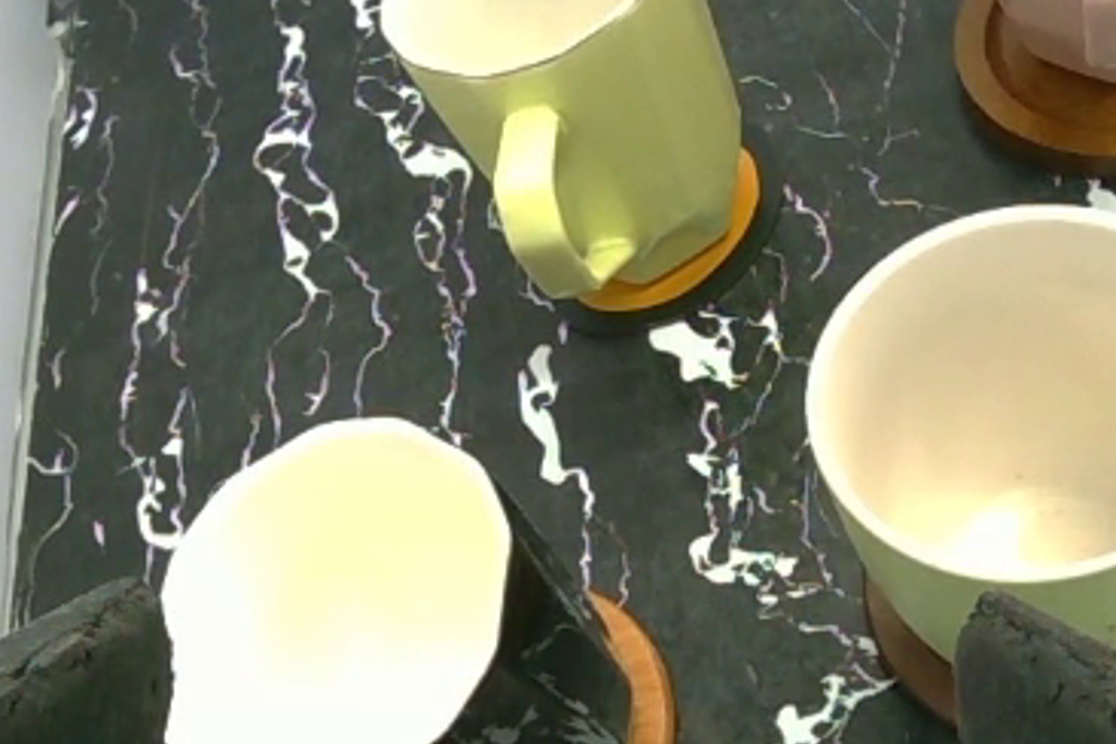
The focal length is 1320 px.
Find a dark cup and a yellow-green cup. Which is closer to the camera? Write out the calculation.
Dark cup: pixel (367, 620), depth ≈ 27.1 cm
Yellow-green cup: pixel (568, 56), depth ≈ 32.8 cm
Comparison: 27.1 < 32.8
Closer: dark cup
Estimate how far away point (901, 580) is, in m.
0.258
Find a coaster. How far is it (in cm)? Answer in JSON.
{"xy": [647, 736], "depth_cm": 34.7}
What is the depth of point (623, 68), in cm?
34.0
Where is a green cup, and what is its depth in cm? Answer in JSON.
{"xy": [1047, 425], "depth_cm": 30.2}
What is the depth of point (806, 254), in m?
0.412
